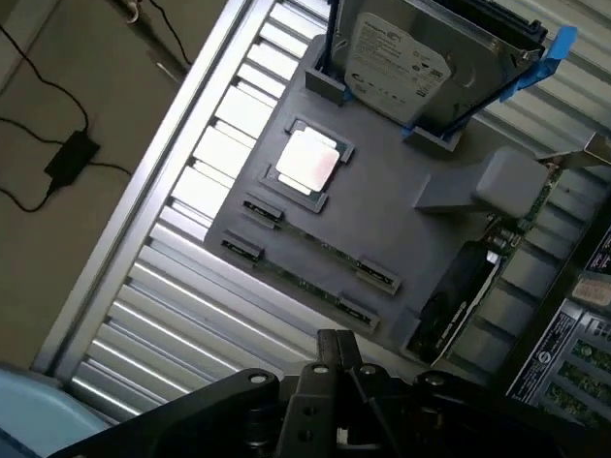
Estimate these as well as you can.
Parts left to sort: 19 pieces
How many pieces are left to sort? There are 19 pieces left to sort.
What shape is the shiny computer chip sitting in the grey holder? The shiny chip is roughly square.
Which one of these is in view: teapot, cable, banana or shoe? Cable
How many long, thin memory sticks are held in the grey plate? Two memory sticks
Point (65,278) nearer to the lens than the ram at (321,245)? No.
